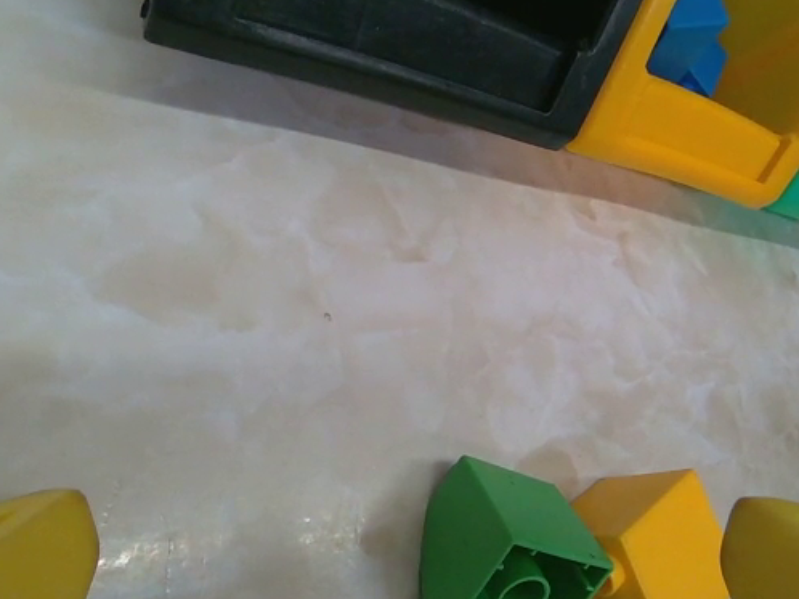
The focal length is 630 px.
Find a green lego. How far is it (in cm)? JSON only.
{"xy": [512, 564], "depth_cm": 13.9}
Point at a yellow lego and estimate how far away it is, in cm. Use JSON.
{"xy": [655, 522], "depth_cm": 15.4}
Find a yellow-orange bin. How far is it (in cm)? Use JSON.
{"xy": [796, 40], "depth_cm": 24.3}
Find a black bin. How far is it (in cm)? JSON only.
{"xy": [483, 16], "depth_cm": 15.5}
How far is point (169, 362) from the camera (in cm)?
13.2
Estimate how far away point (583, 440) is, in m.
0.194
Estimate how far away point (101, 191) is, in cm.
13.5
